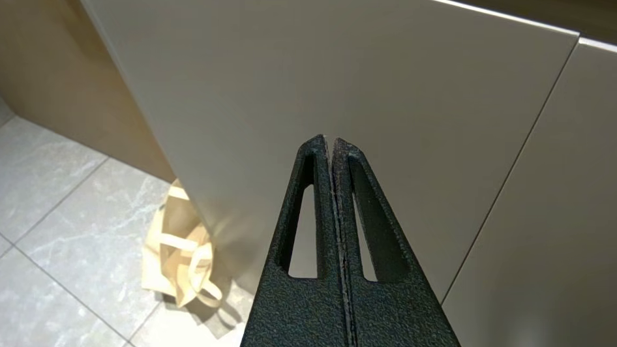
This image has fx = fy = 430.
From the lens, the beige tote bag located at (181, 250) is about 103 centimetres away.
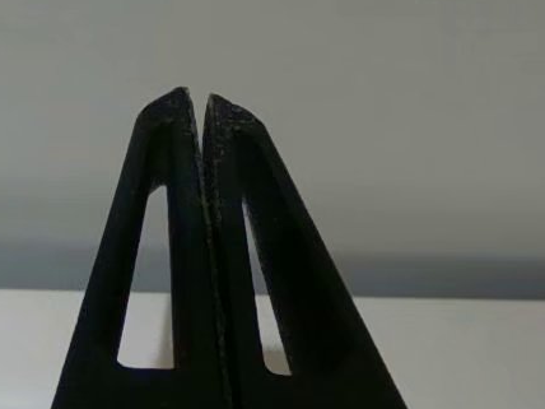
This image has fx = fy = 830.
From the lens, pixel (334, 112) is about 27 centimetres away.
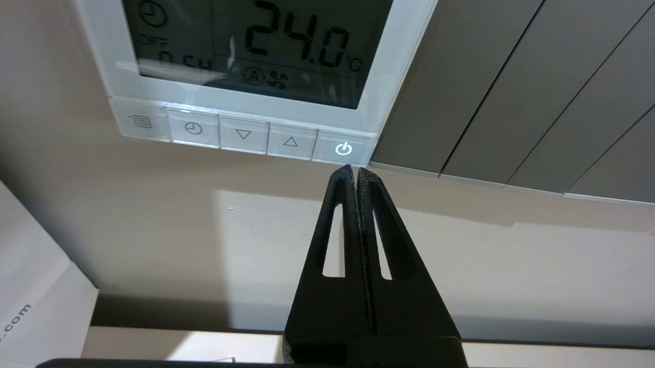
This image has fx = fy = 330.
From the lens, the power button located at (343, 148) is about 12 centimetres away.
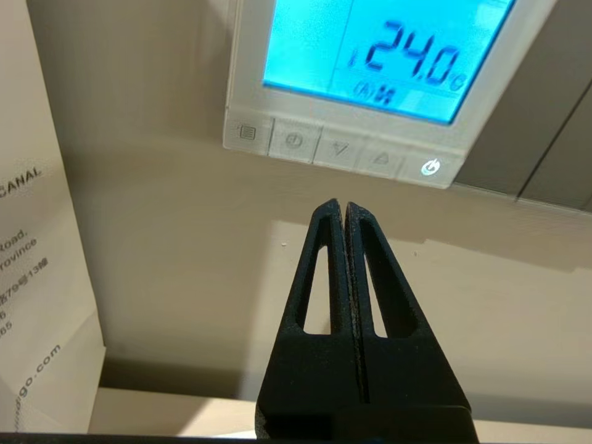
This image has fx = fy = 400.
From the lens, pixel (34, 409) is about 18 centimetres away.
